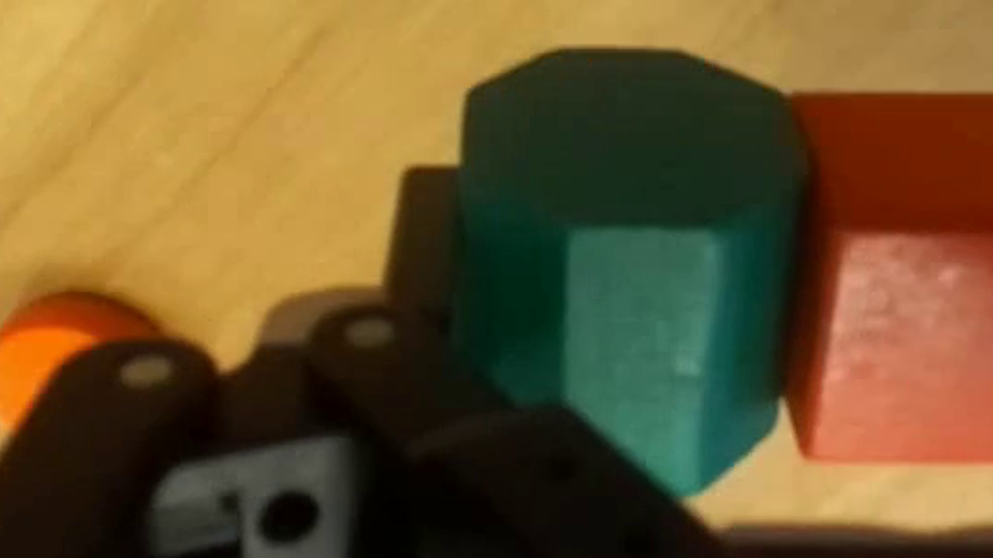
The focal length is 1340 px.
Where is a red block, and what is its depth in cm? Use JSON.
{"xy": [975, 258], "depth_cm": 13.2}
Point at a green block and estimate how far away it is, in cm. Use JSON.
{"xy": [634, 157], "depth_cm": 13.9}
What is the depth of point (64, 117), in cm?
23.9
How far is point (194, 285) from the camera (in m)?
0.256
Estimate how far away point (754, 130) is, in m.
0.145
